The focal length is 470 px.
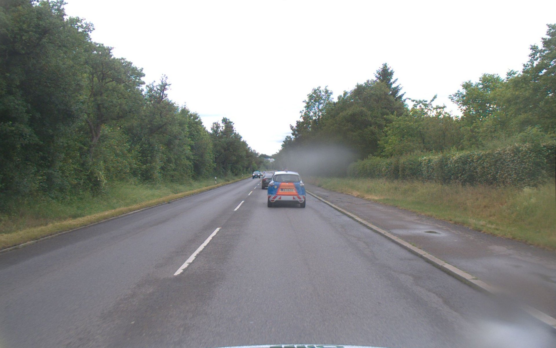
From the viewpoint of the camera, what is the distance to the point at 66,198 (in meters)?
22.5

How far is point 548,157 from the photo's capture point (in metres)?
17.3

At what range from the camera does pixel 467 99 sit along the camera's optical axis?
36.5m

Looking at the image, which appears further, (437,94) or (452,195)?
(437,94)

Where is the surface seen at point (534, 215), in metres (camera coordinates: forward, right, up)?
(13.03, 7.01, -1.18)

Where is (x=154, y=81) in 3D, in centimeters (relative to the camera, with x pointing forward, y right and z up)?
(3597, -986, 653)

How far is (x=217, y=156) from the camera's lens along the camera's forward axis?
75.9 meters

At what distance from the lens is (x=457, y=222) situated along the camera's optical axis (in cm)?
1289

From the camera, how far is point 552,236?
1015cm

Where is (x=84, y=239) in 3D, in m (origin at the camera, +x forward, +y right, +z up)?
(11.90, -5.04, -1.65)

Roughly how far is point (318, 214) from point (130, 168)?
67.8ft

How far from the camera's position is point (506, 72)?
3585 cm

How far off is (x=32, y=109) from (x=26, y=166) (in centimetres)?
415

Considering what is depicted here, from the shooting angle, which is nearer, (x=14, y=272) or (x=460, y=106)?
(x=14, y=272)

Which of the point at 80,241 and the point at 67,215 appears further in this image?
the point at 67,215

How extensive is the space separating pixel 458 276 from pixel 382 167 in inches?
1141

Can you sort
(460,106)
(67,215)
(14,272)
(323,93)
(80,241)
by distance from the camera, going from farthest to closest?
(323,93)
(460,106)
(67,215)
(80,241)
(14,272)

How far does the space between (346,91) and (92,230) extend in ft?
171

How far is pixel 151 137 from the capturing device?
36868mm

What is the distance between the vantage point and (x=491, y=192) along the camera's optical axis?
17801 millimetres

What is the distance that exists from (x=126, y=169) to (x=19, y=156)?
15750mm

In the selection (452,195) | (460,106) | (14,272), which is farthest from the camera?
(460,106)

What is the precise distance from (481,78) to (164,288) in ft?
117
